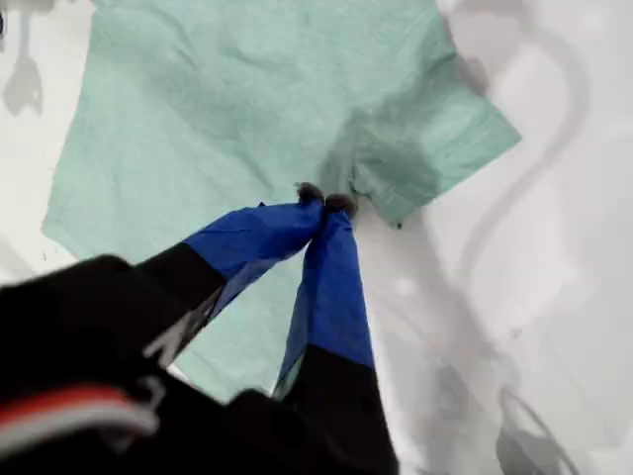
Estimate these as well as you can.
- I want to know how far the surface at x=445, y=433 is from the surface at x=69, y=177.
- Around 34.5 cm.
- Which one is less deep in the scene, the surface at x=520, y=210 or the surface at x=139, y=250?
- The surface at x=520, y=210.
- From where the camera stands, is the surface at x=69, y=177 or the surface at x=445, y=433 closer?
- The surface at x=445, y=433.
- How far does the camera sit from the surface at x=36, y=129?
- Around 40.7 cm.
